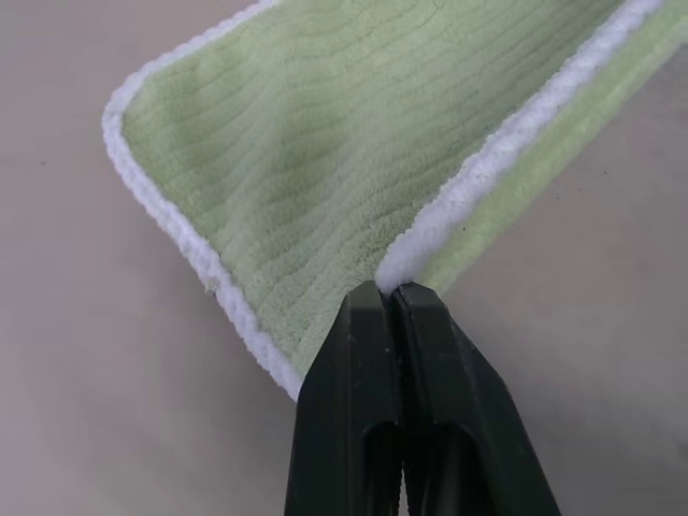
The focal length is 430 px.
1. Measure point (192, 364) to point (98, 366), straight line.
A) 7 centimetres
B) 4 centimetres
B) 4 centimetres
2. Estimate the distance from the camera to point (221, 49).
A) 2 centimetres
B) 4 centimetres
C) 18 centimetres
D) 8 centimetres
C) 18 centimetres
3. Roughly how far is point (101, 413) from point (39, 312) in the actual scene?
A) 1 centimetre
B) 5 centimetres
C) 3 centimetres
B) 5 centimetres
4. How far into the scene is point (192, 364), counting from the camera?
A) 125 centimetres
B) 32 centimetres
C) 63 centimetres
D) 16 centimetres
D) 16 centimetres
5. Depth reading at point (98, 366)?
A) 17 centimetres
B) 27 centimetres
C) 45 centimetres
A) 17 centimetres
6. What is the distance between point (221, 49) and point (41, 333), measured point to point?
A) 14 centimetres
B) 7 centimetres
A) 14 centimetres
